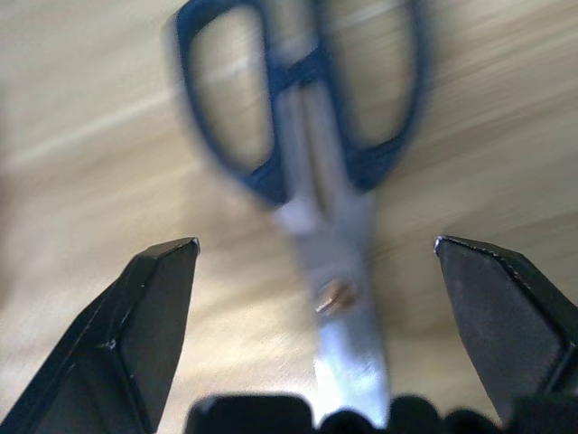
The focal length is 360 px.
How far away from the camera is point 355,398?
0.106 metres

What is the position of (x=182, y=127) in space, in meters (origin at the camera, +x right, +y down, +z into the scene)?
(-0.039, -0.034, 0.130)

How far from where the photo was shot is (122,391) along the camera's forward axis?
6.4cm

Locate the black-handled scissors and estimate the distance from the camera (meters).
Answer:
(312, 172), 0.114 meters

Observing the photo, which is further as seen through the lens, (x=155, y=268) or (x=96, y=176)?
(x=96, y=176)

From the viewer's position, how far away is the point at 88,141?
5.53 inches

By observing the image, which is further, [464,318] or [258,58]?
[258,58]

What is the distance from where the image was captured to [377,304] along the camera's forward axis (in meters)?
0.107

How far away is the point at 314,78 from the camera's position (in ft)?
0.386

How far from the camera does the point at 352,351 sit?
108mm

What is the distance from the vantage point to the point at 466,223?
107 mm

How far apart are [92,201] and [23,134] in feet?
0.151

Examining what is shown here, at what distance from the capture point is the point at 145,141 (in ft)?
0.439

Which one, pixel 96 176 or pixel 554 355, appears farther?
pixel 96 176

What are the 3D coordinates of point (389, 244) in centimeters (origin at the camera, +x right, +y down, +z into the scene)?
(3.1, 0.8, 10.9)

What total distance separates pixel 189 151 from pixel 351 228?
6.5 cm

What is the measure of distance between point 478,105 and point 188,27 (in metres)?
0.105

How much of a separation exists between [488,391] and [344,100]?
90mm
